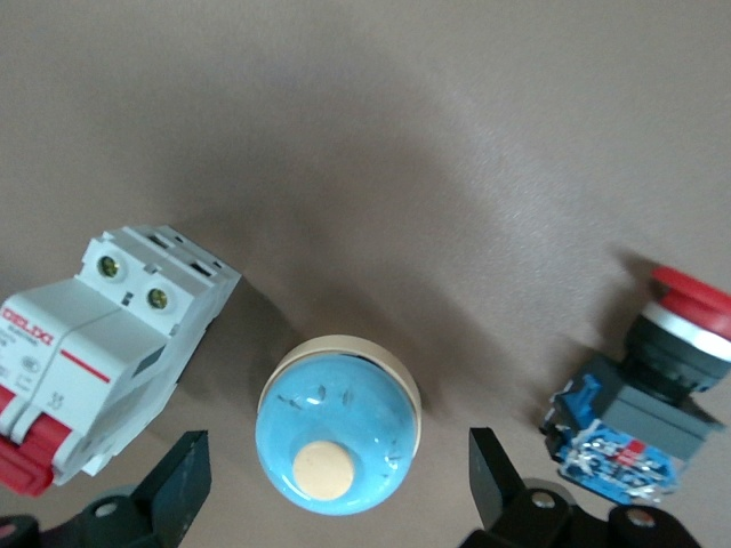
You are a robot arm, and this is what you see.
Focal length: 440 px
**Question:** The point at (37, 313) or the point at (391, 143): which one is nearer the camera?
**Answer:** The point at (37, 313)

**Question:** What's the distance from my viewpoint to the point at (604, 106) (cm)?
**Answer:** 14.8 cm

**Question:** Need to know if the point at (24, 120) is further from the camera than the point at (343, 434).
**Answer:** Yes

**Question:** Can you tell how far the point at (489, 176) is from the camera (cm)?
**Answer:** 15.6 cm

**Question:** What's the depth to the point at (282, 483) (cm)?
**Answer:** 15.2 cm

